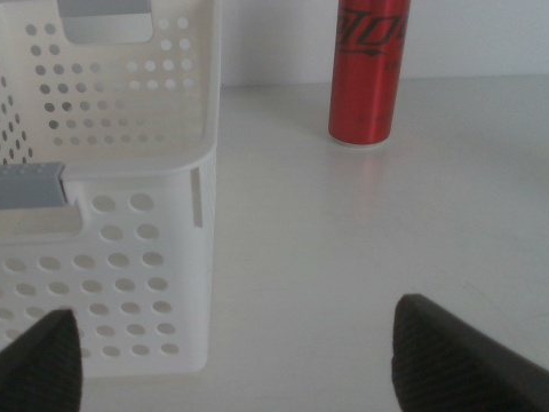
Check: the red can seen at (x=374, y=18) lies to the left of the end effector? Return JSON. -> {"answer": false}
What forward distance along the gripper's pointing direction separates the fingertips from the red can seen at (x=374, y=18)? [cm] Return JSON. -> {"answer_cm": 31.0}
